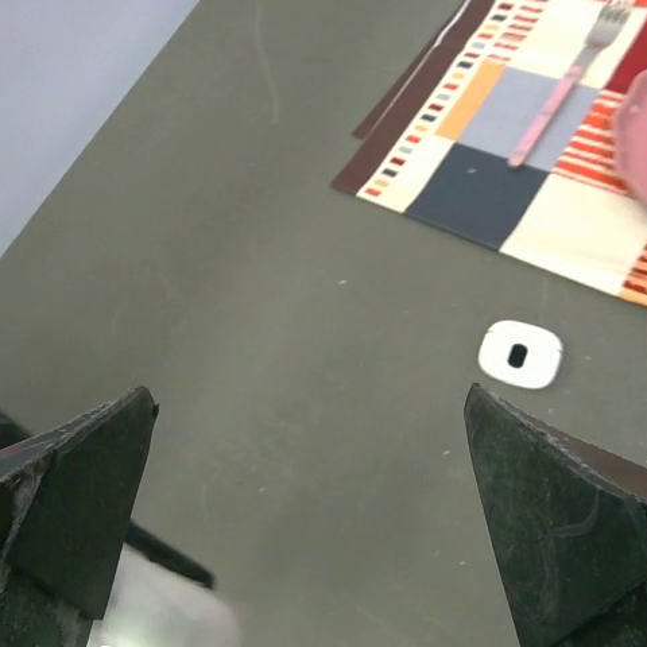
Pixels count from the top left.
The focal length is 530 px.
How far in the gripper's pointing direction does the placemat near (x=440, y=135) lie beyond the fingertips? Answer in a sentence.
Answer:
The forward distance from the fingertips along the gripper's axis to the placemat near (x=440, y=135) is 38 centimetres.
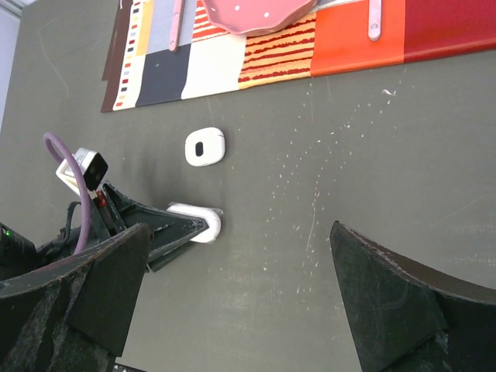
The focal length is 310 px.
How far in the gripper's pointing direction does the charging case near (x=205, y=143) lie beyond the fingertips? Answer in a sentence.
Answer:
The forward distance from the fingertips along the gripper's axis to the charging case near (x=205, y=143) is 20 centimetres.
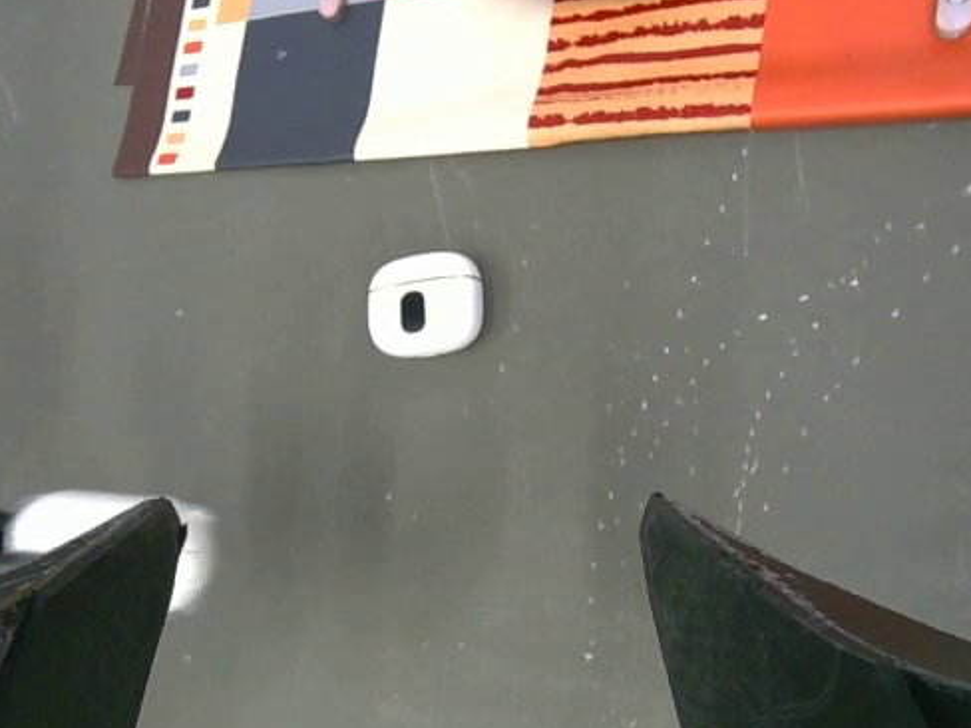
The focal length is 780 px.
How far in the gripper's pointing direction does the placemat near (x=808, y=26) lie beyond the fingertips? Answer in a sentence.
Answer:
The forward distance from the fingertips along the gripper's axis to the placemat near (x=808, y=26) is 23 centimetres.
